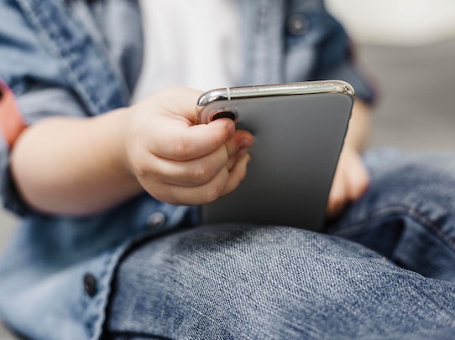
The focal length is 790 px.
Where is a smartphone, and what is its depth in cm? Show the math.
Location: (282, 149)
Endpoints: (260, 223), (302, 82)
Size in pixels = √((302 - 260)² + (223 - 82)²) = 147 px
Physical size ≈ 6.9 cm
Depth = focal length × physical size / size in pixels = 790 × 6.9 / 147 = 37.1 cm
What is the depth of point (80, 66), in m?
0.47
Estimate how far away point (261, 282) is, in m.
0.36
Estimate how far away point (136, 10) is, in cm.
51.3
